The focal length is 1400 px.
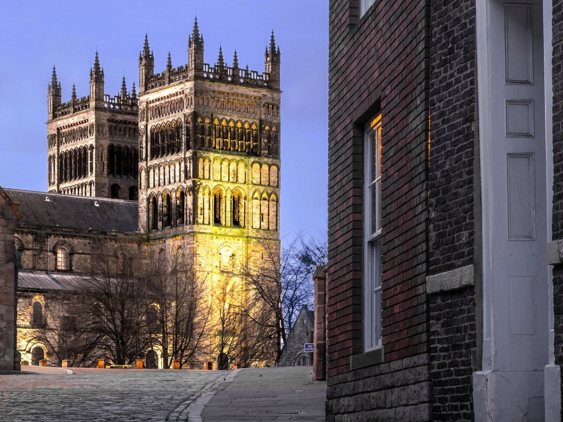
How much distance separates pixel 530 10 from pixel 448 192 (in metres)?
1.75

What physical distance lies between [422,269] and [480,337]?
1486mm

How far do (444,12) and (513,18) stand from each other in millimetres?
1028

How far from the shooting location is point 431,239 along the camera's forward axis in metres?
13.0

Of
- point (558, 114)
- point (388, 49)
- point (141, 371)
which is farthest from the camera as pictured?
point (141, 371)

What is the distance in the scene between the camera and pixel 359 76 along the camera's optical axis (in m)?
15.8

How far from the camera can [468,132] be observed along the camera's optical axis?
12243 mm

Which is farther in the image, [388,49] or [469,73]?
[388,49]

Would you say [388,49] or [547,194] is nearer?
[547,194]

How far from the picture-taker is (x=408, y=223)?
1364 centimetres

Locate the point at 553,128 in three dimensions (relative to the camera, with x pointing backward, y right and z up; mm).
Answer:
(-10781, 2085, 631)

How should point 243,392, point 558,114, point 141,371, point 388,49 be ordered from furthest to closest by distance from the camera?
point 141,371 > point 243,392 > point 388,49 > point 558,114

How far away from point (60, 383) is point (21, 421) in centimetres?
1063

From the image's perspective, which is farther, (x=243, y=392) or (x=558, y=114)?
(x=243, y=392)

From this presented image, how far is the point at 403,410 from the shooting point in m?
13.5

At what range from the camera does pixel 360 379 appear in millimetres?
15055

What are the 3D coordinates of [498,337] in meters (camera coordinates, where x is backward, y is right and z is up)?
(-11.61, 1.80, -1.05)

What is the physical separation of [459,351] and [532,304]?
0.88 m

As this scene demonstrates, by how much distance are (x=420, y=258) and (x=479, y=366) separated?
5.64 feet

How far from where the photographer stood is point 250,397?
21544 mm

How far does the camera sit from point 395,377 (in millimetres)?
13833

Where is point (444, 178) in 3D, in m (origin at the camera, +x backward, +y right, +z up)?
(-12.69, 1.48, 0.29)

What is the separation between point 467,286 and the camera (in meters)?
12.1
